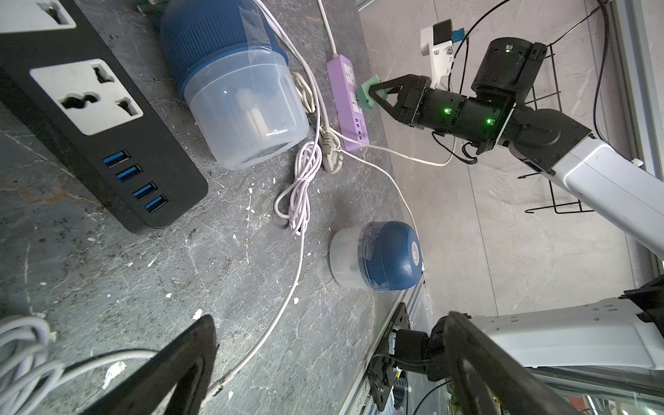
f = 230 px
- the purple power strip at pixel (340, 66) alignment move from the gripper's centerline: Right: 1.7 centimetres; up: 9.7 centimetres.
- the purple power strip forward offset from the gripper tips along the approach axis: 41.1 centimetres.
